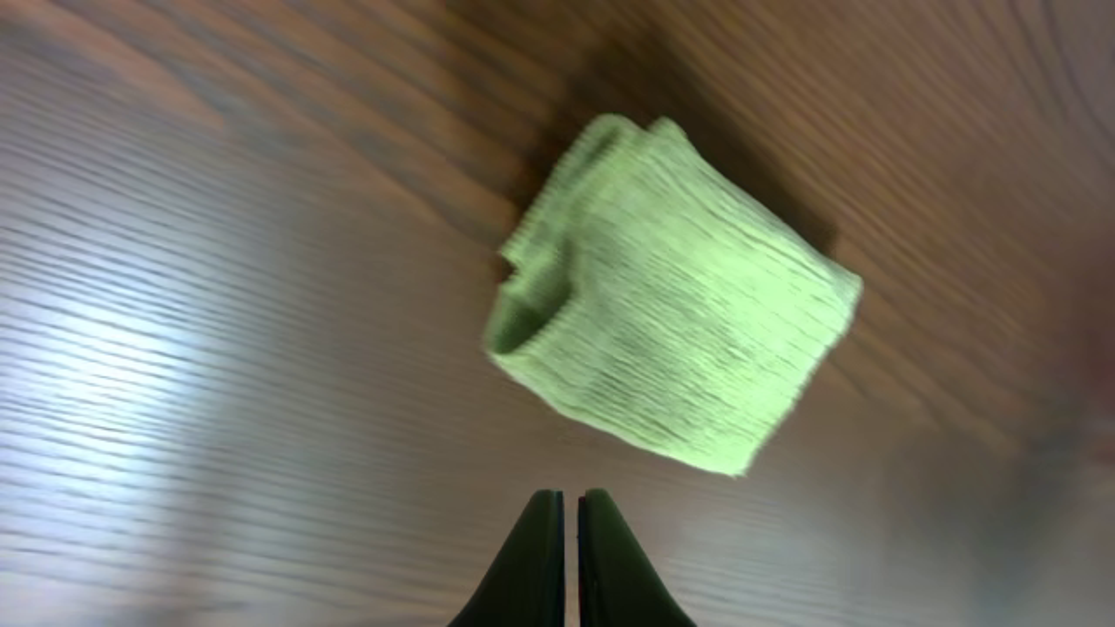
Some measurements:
Set the gripper width for the cloth at (671, 314): how wide is it? Answer: Approximately 103 millimeters
